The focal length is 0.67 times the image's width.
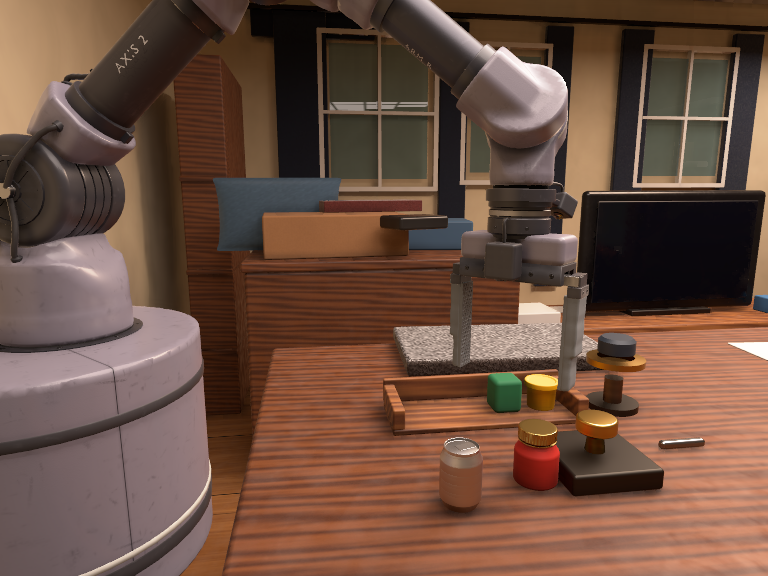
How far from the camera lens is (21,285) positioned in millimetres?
528

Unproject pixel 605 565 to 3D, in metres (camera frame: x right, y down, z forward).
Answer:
(0.238, 0.298, 0.559)

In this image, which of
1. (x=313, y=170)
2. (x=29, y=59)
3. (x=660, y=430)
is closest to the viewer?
(x=660, y=430)

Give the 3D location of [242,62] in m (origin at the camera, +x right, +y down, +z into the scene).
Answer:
(-1.037, -1.653, 3.818)

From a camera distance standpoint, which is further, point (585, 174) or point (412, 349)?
point (585, 174)

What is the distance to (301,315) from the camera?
6.633 ft

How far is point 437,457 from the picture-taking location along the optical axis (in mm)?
786

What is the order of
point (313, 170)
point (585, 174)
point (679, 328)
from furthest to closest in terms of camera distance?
point (585, 174), point (313, 170), point (679, 328)

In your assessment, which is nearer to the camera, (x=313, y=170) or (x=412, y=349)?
(x=412, y=349)

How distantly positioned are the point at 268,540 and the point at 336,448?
0.738 feet

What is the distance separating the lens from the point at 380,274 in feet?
6.679

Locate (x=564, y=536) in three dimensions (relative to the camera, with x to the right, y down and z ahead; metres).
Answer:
(0.210, 0.289, 0.606)

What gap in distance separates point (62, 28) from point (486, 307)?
187.8 cm

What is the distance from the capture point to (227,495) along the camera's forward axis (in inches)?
82.48

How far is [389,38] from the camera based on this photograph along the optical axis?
392.9 centimetres

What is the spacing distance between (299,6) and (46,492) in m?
3.929

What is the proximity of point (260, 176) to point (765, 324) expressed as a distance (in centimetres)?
331.4

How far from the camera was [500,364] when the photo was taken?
3.710 ft

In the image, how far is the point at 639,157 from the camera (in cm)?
430.5

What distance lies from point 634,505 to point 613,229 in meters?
2.094

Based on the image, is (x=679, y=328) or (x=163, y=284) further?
(x=163, y=284)

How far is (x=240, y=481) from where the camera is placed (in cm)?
219.5

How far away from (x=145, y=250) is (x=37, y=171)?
2.377 m
